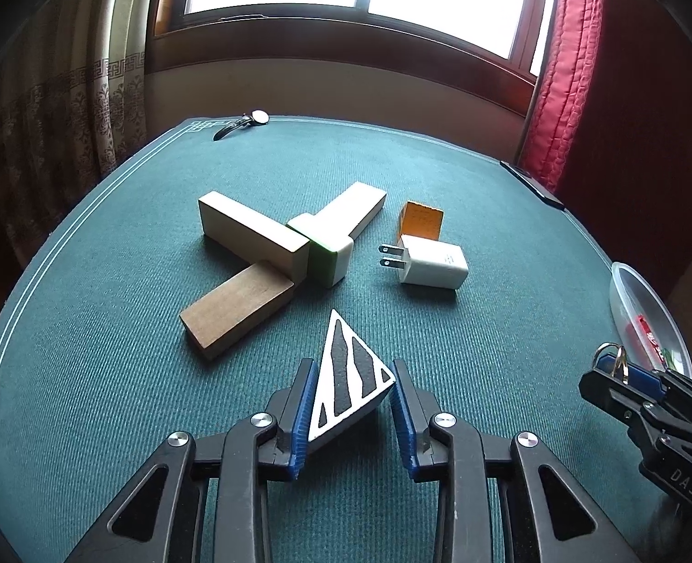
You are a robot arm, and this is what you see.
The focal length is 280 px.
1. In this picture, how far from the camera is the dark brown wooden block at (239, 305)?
Close to 133 millimetres.
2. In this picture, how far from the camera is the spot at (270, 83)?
Close to 538 millimetres.
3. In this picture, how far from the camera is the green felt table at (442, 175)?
Close to 342 millimetres.
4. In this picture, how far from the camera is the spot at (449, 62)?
Close to 503 millimetres.
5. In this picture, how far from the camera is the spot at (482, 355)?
Close to 152 millimetres.
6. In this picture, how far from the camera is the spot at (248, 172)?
Close to 266 millimetres.
